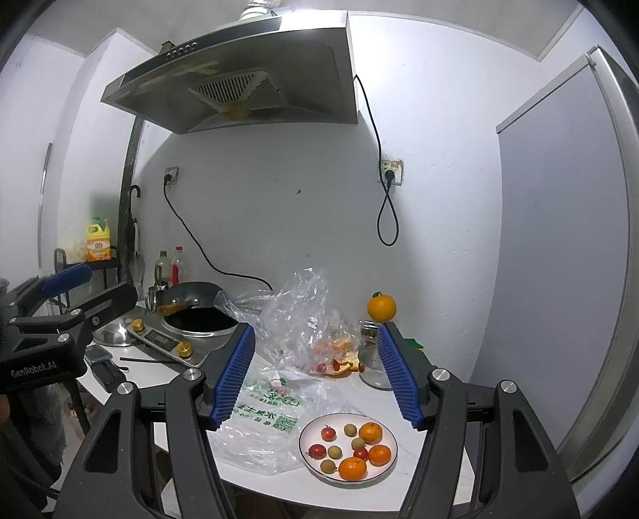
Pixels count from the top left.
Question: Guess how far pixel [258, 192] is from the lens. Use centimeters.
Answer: 93.1

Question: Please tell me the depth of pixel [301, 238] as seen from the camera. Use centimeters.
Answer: 91.2

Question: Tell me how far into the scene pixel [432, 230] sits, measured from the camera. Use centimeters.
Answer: 81.7

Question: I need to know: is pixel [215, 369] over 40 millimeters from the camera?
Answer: Yes.

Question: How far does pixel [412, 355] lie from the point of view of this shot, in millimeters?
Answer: 91

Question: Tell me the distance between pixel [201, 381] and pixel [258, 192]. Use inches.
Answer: 36.7

